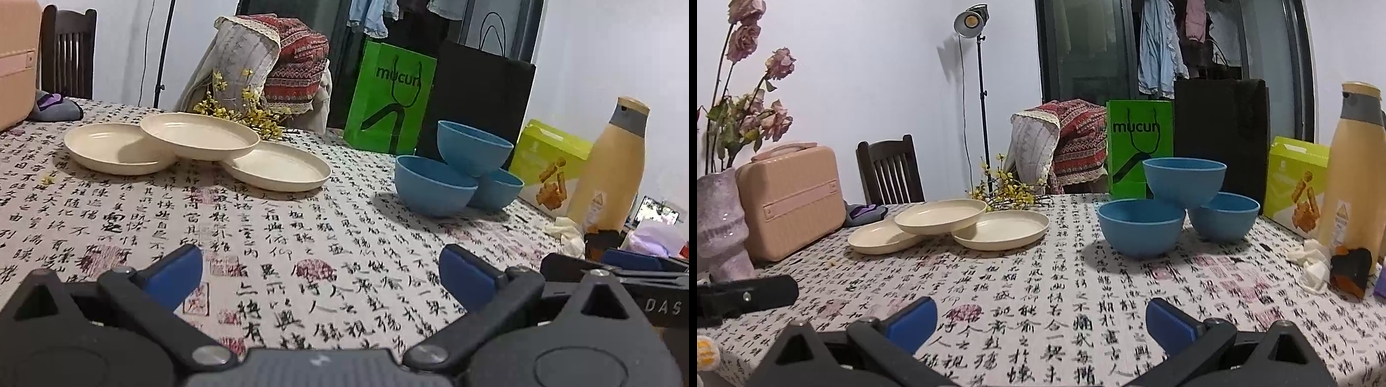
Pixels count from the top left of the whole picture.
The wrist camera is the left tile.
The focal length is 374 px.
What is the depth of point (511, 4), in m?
2.656
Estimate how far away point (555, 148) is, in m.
0.770
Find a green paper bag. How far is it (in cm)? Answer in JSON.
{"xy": [387, 96], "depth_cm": 92.3}
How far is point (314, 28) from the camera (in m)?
2.351
